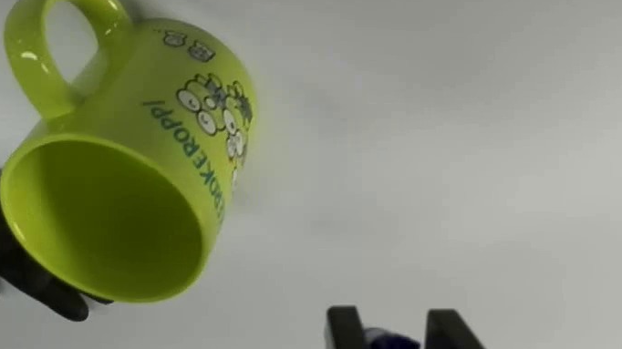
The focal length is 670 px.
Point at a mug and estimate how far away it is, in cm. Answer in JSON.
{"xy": [118, 179], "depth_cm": 32.3}
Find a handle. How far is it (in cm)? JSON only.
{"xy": [49, 92], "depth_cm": 24.7}
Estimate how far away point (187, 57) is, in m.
0.287
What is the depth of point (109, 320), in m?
0.487
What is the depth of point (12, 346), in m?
0.537
